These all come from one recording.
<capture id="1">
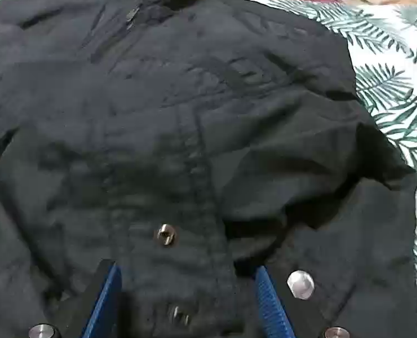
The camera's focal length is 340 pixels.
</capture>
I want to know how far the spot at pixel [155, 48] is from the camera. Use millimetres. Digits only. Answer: 307
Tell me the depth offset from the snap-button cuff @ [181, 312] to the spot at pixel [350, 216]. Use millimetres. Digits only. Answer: 48
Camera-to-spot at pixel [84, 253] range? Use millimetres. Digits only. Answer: 143
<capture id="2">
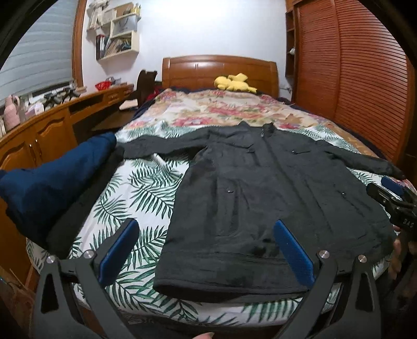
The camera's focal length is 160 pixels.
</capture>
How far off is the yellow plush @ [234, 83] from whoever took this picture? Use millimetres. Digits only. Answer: 1568
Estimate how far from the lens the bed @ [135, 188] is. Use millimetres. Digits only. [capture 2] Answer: 326
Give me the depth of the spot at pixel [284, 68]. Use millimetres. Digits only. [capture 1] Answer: 278
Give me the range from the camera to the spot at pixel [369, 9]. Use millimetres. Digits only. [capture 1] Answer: 440
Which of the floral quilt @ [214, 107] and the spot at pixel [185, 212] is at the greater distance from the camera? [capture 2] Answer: floral quilt @ [214, 107]
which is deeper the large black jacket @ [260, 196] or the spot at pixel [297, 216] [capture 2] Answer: large black jacket @ [260, 196]
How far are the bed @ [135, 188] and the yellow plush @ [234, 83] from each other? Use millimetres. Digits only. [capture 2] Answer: 1679
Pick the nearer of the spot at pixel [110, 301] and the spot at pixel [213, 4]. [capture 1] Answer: spot at pixel [110, 301]
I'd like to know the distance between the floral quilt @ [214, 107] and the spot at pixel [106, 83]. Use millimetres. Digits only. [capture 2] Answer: 1360
